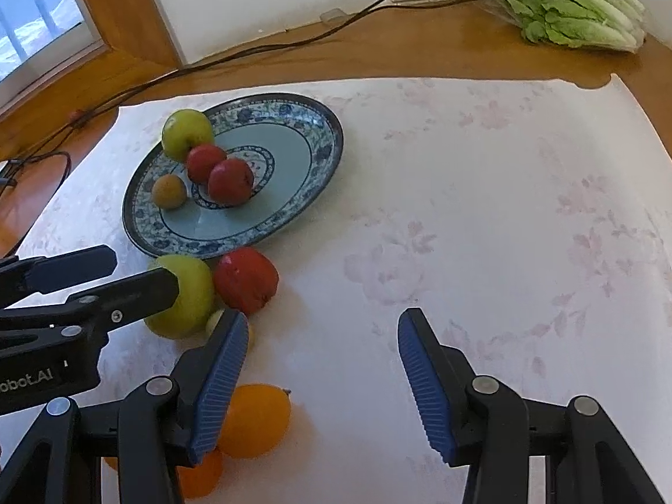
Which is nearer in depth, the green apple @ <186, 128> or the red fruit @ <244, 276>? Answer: the red fruit
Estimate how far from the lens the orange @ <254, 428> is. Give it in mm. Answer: 127mm
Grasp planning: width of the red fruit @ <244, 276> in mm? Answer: 33mm
